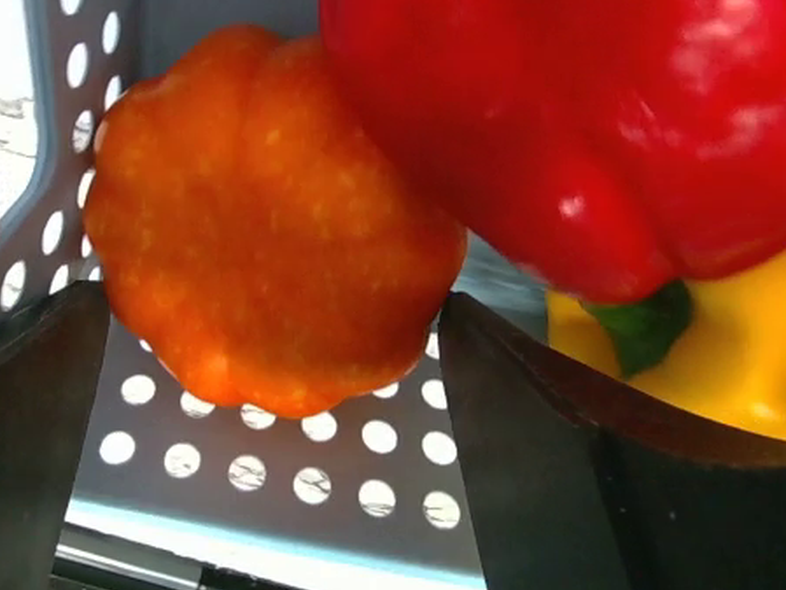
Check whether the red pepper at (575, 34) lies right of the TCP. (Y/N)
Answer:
Y
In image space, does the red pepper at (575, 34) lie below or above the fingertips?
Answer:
above
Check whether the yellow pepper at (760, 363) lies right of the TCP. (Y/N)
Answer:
Y
